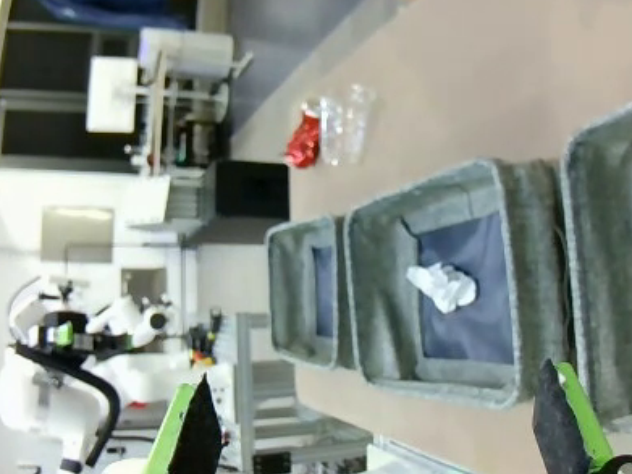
Prompt: Tell me if point <246, 86> is beyond 3m from the camera.
Response: Yes.

Prompt: Which is farther from the spot the photo was taken from, point <417, 109> or point <299, 319>?
Response: Point <299, 319>.

Prompt: Camera distance of point <76, 128>, in meters?
Response: 5.67m.

